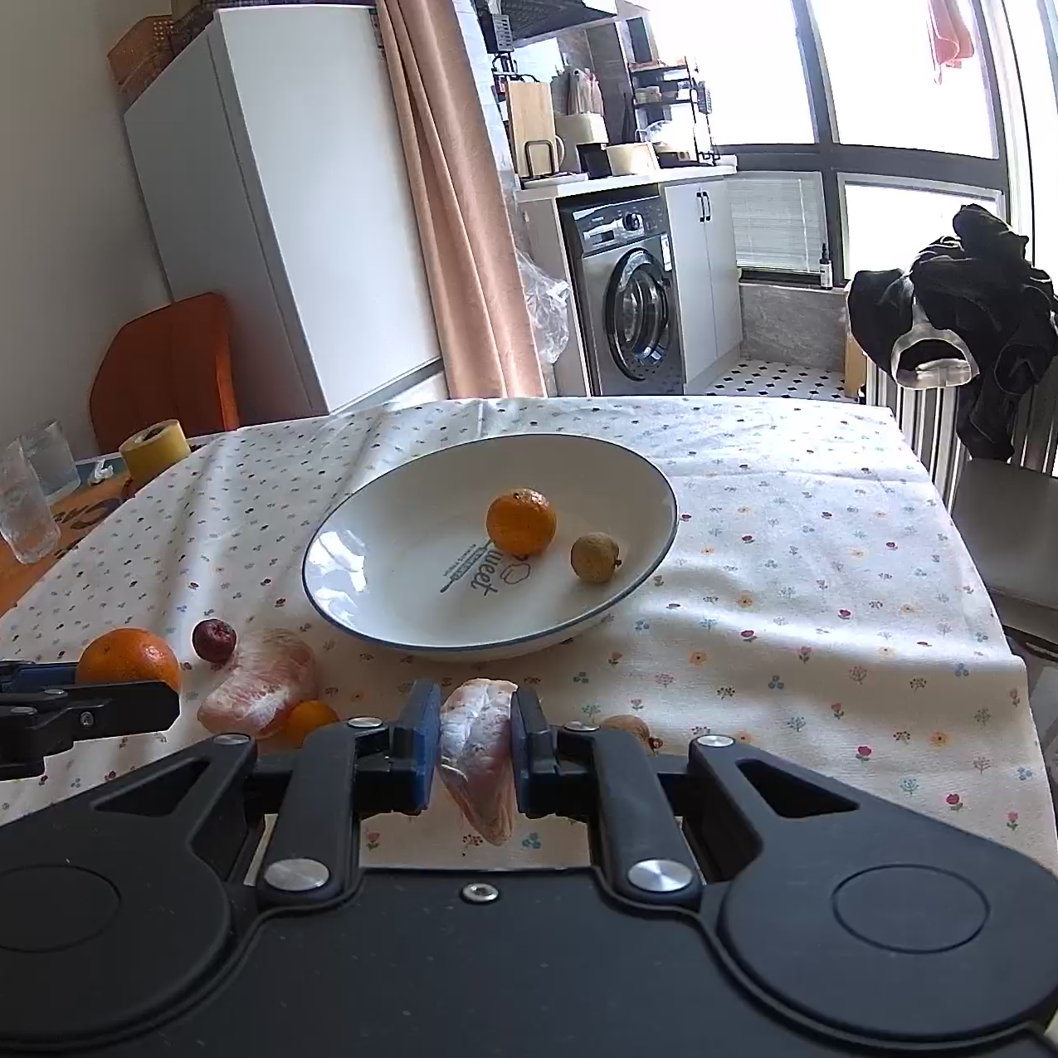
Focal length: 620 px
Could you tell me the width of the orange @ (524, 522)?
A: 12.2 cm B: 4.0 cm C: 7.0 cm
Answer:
B: 4.0 cm
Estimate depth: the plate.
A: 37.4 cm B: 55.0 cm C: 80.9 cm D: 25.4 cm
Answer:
A: 37.4 cm
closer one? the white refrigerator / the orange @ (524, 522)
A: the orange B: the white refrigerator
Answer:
A: the orange
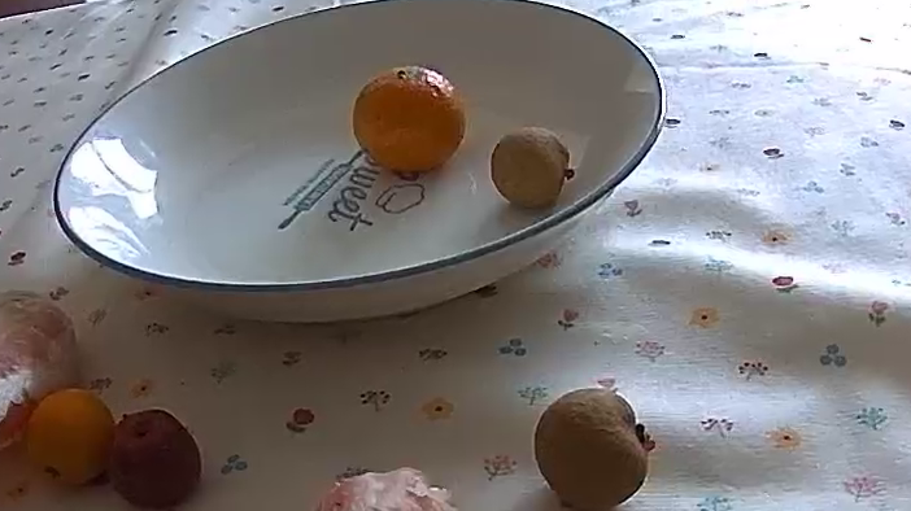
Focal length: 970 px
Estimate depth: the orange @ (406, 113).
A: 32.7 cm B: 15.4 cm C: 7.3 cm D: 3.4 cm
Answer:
A: 32.7 cm
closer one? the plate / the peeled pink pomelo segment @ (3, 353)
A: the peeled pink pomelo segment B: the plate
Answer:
A: the peeled pink pomelo segment
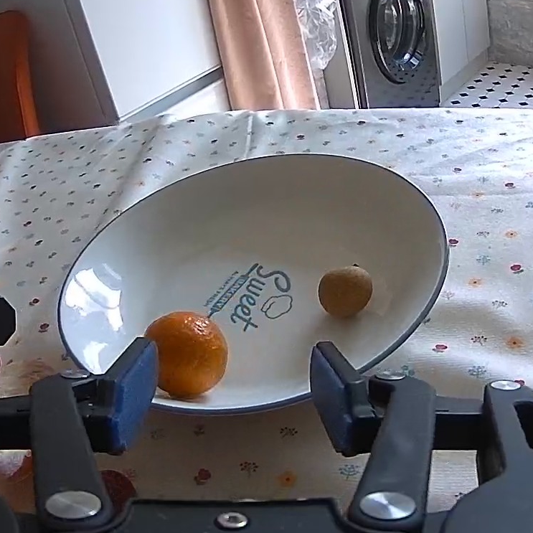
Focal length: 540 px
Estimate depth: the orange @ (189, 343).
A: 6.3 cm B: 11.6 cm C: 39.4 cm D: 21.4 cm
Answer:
D: 21.4 cm
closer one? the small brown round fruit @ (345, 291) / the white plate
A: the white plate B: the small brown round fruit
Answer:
B: the small brown round fruit
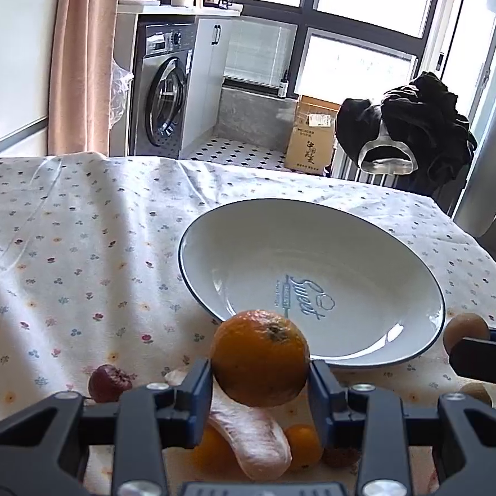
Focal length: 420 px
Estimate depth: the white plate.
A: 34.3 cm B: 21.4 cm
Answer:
A: 34.3 cm
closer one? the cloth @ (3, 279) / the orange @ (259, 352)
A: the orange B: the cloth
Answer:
A: the orange
